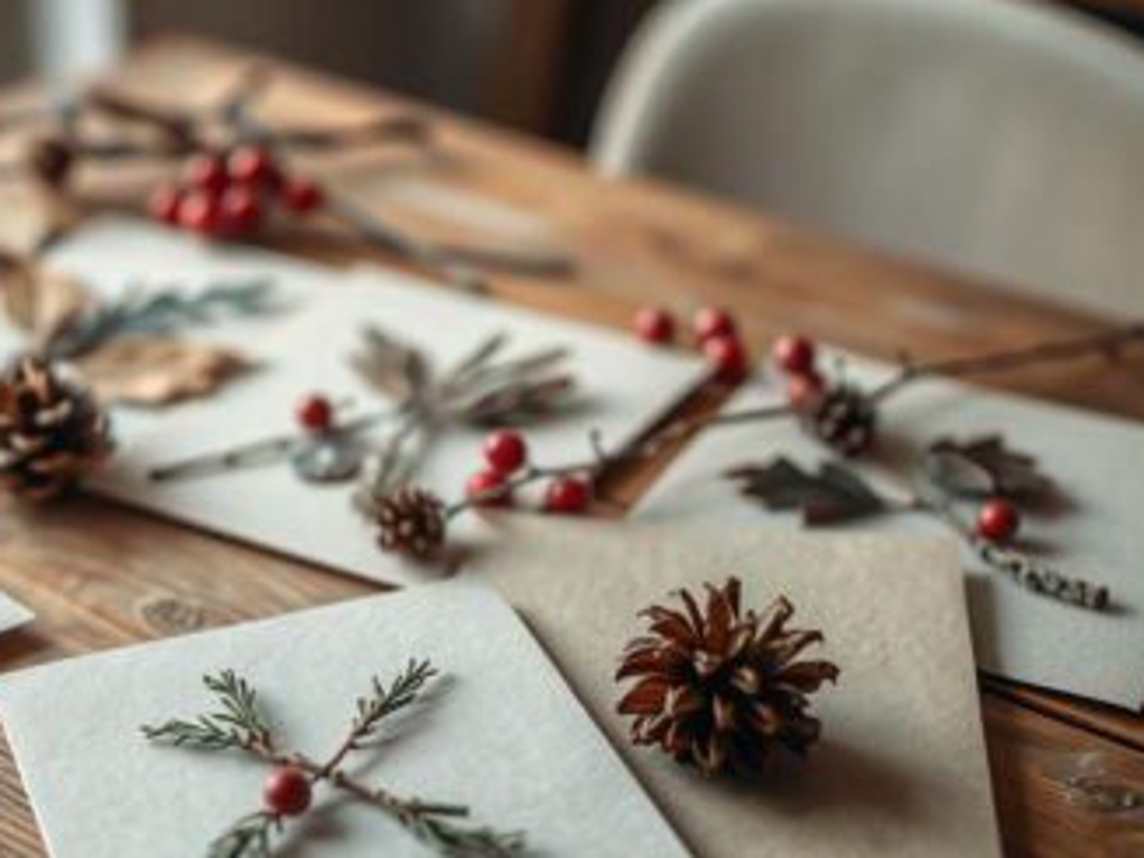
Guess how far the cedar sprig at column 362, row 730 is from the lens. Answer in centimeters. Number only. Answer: 62
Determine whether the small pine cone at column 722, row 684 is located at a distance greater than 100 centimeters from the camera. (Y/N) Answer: N
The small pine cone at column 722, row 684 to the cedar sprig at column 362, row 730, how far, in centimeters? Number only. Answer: 8
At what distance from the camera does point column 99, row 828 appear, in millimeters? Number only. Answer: 603
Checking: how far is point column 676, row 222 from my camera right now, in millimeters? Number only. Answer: 899
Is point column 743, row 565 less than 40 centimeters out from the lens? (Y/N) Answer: N
